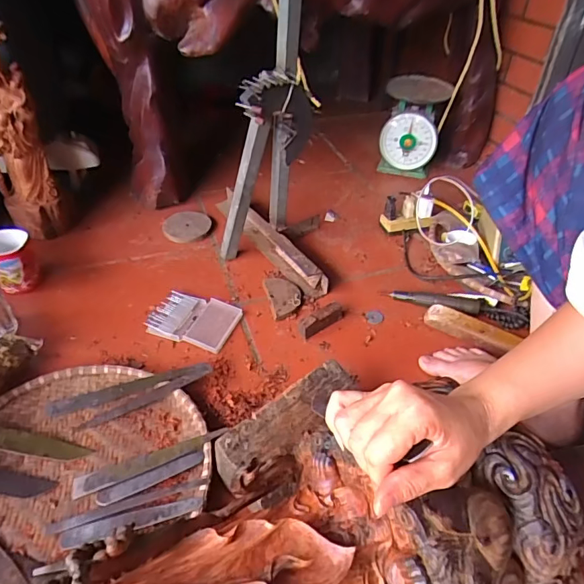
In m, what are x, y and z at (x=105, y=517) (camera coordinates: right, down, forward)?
(-0.212, 0.256, 0.526)

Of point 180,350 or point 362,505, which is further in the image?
point 180,350

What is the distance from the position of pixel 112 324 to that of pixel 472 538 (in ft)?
2.05

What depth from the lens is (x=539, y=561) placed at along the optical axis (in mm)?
359

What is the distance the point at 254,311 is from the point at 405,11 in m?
0.62

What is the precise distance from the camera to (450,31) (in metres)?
1.05

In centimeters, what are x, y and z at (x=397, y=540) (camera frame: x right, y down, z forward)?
(7.8, 18.3, 34.3)

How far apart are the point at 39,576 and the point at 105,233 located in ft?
2.10

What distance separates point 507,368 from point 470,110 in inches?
34.01

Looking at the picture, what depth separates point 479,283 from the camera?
81.6 centimetres

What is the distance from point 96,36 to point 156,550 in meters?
0.92

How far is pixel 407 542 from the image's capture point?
1.101ft

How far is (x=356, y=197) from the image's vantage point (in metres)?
1.08

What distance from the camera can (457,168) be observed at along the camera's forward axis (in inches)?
46.24

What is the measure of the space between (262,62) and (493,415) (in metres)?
1.04

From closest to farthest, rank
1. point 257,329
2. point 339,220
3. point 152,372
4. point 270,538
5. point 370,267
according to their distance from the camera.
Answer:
point 270,538
point 152,372
point 257,329
point 370,267
point 339,220

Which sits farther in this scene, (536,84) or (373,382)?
(536,84)

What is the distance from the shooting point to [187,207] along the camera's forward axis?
102.6 cm

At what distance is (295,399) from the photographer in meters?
0.58

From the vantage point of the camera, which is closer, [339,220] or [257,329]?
[257,329]

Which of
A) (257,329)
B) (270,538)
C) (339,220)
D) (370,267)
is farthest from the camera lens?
(339,220)

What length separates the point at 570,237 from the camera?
1.550 feet

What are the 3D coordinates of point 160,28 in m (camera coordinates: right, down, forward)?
(-0.241, -0.484, 0.853)
